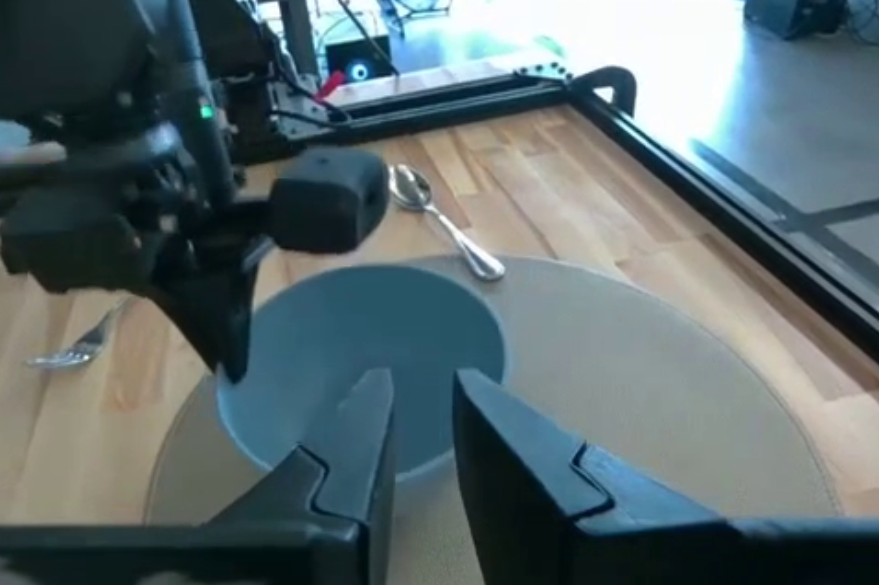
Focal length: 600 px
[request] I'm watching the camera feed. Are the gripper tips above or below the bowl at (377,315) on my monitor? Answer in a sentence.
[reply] The gripper tips appear below the bowl at (377,315) in the picture.
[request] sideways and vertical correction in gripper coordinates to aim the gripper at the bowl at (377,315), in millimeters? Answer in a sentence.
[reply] Aligning the claw with the bowl at (377,315) in the gripper's frame takes 11 millimetres left and 82 millimetres down.
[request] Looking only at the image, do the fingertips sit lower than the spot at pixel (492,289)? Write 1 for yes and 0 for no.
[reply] 1.
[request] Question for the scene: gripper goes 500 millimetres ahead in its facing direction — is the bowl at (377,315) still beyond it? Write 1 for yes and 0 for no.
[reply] 0
